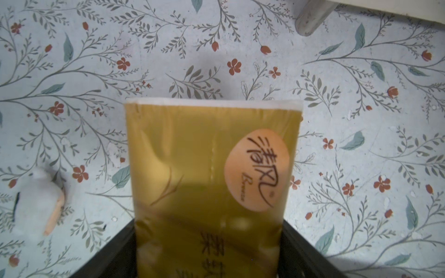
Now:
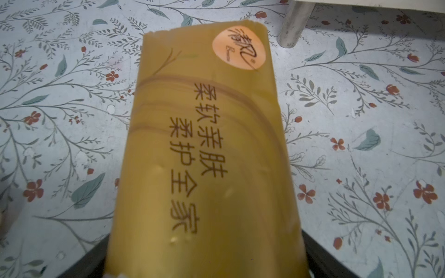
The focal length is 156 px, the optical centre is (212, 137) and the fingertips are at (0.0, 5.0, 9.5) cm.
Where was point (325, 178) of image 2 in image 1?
[310, 171]
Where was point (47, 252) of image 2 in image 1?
[104, 216]
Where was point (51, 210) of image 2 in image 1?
[98, 189]
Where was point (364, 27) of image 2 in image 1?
[390, 13]
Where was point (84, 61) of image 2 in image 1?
[90, 43]
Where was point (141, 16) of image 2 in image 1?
out of view
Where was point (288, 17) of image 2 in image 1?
[311, 6]
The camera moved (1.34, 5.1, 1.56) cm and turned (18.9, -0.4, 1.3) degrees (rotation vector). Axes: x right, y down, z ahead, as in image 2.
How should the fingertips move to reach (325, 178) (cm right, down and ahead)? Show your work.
Same point in image 1: (310, 171)
Lens distortion: small
Without the rotation = (310, 171) rotated by (-18.9, 0.4, -1.3) degrees = (327, 229)
Parallax in y = 229 − 178 = 51 px
Pixels from centre = 229 − 137 = 92 px
Depth = (focal length × move down − pixels from centre × move ahead) / parallax = (156 × 5.1 − 92 × 1.56) / 51 = (795.6 − 143.52) / 51 = 652.08 / 51 = 12.8 cm
Right of the camera ≈ 9.4 cm
Down from the camera ≈ 3.2 cm
From the fingertips = (right, down, depth) − fingertips = (9.4, 3.2, 12.8) − (0.0, 5.0, 9.5) = (9.4, -1.8, 3.3) cm
Between the fingers? no
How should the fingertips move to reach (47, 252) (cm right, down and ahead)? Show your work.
Same point in image 1: (104, 216)
Lens distortion: small
Without the rotation = (104, 216) rotated by (-18.9, 0.4, -1.3) degrees = (79, 300)
Parallax in y = 300 − 252 = 48 px
Pixels from centre = 300 − 137 = 163 px
Depth = (focal length × move down − pixels from centre × move ahead) / parallax = (156 × 5.1 − 163 × 1.56) / 48 = (795.6 − 254.28) / 48 = 541.32 / 48 = 11.3 cm
Right of the camera ≈ -11.9 cm
Down from the camera ≈ 7.9 cm
From the fingertips = (right, down, depth) − fingertips = (-11.9, 7.9, 11.3) − (0.0, 5.0, 9.5) = (-11.9, 2.9, 1.8) cm
Between the fingers? no
